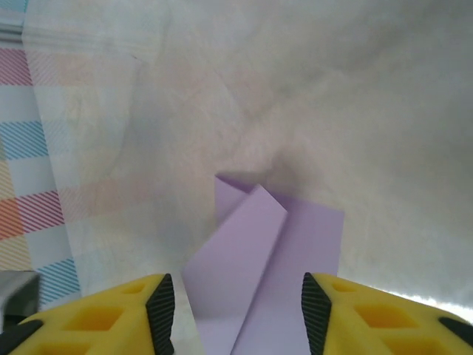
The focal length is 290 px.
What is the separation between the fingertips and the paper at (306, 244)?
8 cm
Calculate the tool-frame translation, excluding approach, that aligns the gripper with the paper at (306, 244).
4 cm to the right; 3 cm down
